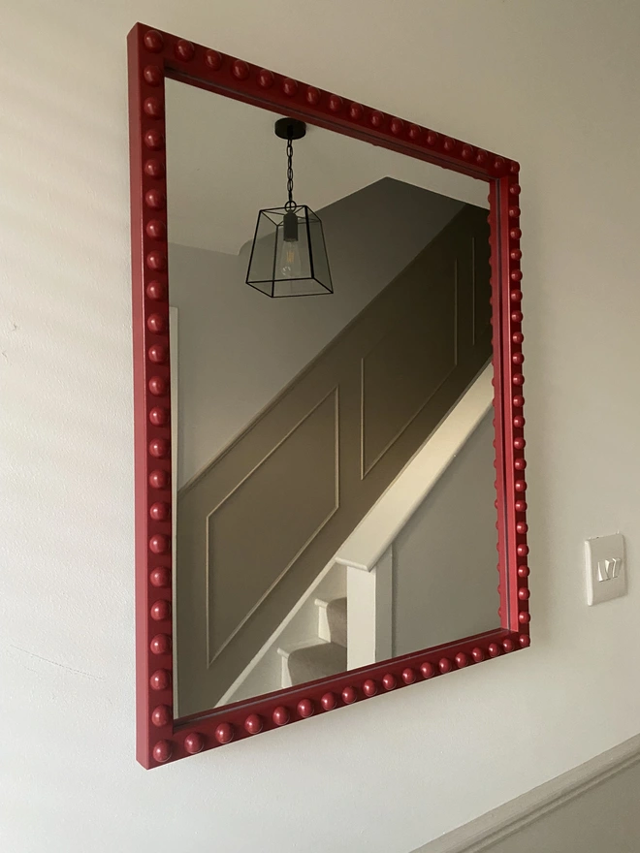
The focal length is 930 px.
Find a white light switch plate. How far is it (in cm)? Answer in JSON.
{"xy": [605, 568], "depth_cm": 117.8}
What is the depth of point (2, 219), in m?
0.76
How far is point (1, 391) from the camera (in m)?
0.75
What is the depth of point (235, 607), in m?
0.83
